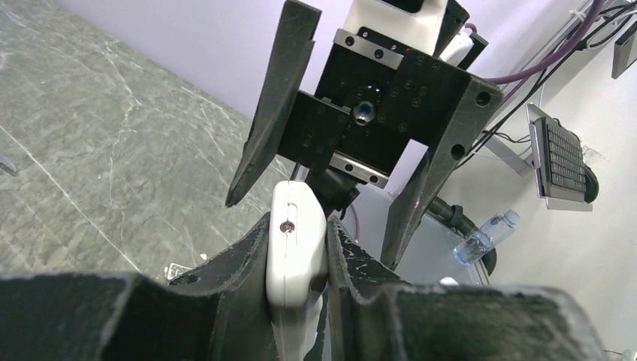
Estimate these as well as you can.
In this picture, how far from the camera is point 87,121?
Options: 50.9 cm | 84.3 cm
50.9 cm
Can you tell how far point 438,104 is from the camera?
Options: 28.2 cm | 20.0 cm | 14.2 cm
20.0 cm
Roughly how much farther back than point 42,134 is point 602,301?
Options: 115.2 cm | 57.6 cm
57.6 cm
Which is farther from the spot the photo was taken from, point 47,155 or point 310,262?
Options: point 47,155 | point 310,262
point 47,155
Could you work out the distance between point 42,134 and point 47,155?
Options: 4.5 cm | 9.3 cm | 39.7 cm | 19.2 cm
4.5 cm
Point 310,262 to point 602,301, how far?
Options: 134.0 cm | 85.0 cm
134.0 cm
